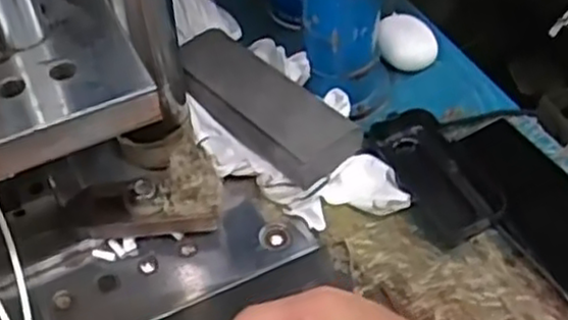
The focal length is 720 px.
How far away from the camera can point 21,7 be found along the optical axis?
336mm

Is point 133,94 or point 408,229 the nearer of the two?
point 133,94

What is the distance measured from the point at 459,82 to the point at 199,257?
262mm

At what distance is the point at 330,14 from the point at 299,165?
4.41 inches

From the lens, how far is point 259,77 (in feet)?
1.77

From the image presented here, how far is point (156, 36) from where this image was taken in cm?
46.8

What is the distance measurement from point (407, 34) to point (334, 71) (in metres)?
0.09

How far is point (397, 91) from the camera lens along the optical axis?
60.3 cm

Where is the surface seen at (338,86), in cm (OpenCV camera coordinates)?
(4.1, -5.6, 55.7)

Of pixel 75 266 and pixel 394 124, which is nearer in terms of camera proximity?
pixel 75 266

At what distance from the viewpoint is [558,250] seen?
49.5 cm

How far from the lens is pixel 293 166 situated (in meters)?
0.49

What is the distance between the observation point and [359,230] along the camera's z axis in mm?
510

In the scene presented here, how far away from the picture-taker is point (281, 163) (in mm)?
499

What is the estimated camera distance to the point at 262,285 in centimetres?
48.8

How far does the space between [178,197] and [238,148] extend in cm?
7.2

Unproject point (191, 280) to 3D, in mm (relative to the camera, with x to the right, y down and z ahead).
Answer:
(-63, 83, 488)

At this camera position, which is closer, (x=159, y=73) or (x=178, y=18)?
(x=159, y=73)

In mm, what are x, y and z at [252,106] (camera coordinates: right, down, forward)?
(-23, -38, 513)

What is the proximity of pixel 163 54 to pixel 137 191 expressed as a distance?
9.3 centimetres

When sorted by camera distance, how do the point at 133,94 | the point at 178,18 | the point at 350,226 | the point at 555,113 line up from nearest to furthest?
1. the point at 133,94
2. the point at 350,226
3. the point at 178,18
4. the point at 555,113

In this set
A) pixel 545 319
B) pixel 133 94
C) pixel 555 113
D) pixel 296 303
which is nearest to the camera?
pixel 133 94

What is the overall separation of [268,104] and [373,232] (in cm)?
11.7
